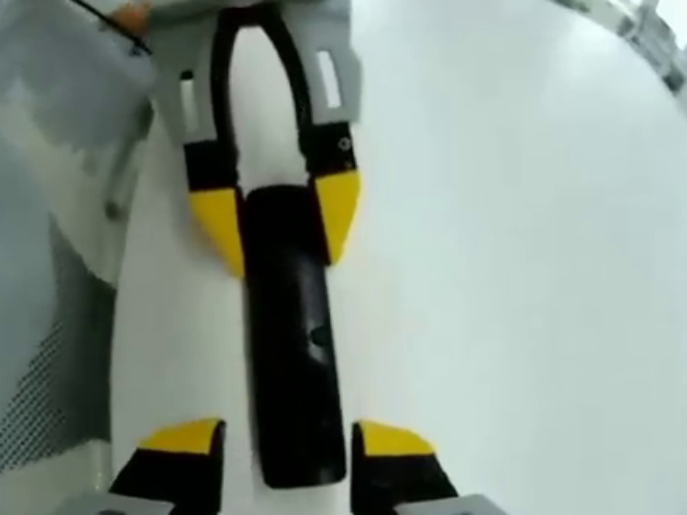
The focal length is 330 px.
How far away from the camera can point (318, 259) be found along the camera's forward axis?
174 mm

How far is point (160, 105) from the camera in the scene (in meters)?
0.121

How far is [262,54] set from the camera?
0.267m

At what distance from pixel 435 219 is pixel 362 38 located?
22.2cm

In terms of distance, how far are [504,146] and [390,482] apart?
0.863 ft

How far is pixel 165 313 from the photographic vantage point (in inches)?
6.48

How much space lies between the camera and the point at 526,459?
15.7cm

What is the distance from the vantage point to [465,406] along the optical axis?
0.168 m

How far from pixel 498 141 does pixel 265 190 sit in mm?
199

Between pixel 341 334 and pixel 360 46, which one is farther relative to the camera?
pixel 360 46

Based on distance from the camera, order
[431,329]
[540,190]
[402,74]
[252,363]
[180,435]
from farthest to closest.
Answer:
1. [402,74]
2. [540,190]
3. [431,329]
4. [252,363]
5. [180,435]

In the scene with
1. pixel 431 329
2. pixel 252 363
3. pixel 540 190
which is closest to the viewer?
pixel 252 363

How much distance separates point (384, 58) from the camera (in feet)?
0.914

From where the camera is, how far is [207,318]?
16.7 centimetres

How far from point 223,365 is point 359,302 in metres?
0.082

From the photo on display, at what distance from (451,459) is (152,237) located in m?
0.223

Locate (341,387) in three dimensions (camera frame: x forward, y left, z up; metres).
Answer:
(0.165, -0.001, -0.068)

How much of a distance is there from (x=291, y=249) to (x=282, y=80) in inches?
6.63

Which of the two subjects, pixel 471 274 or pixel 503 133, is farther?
pixel 503 133

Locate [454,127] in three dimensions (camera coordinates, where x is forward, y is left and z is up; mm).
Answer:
(247, -95, 104)

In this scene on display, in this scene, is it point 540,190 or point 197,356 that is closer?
point 197,356

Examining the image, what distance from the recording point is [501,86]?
0.929 feet

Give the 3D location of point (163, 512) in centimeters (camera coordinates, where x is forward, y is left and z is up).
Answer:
(4.7, 3.5, -5.5)
